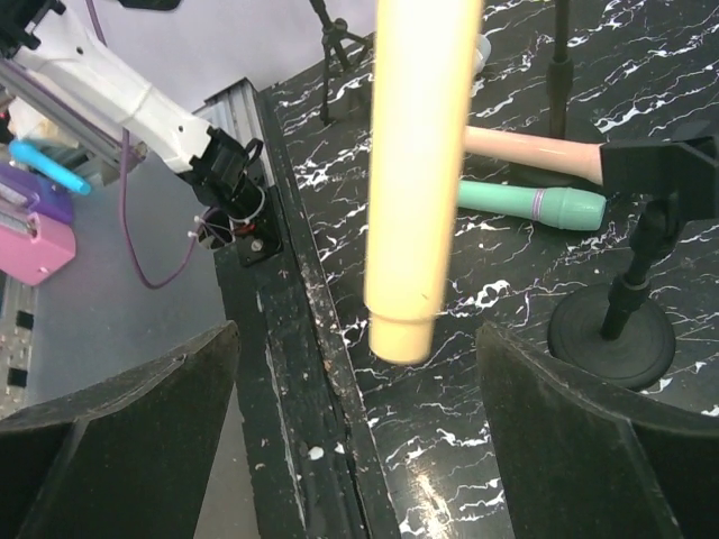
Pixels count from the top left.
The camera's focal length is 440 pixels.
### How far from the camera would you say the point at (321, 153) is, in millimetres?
Around 685 mm.

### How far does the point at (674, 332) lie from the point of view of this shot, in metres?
It's about 0.414 m away.

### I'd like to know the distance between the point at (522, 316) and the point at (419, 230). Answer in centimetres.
36.0 cm

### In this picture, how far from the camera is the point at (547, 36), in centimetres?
It's 62.3 cm away.

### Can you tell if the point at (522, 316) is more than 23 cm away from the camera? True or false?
true

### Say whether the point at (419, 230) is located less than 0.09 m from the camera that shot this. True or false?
false

